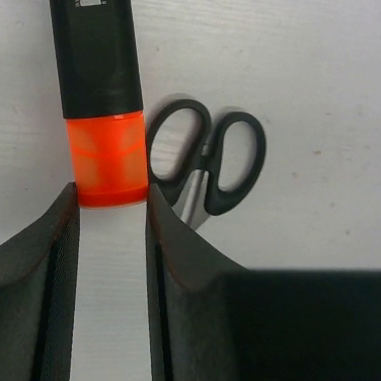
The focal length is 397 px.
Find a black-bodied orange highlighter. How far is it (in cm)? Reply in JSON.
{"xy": [89, 11], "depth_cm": 12.1}
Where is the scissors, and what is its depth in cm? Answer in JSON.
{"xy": [208, 165], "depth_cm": 18.5}
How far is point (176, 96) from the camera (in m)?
0.18
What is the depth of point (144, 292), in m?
0.20
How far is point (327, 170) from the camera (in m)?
0.20
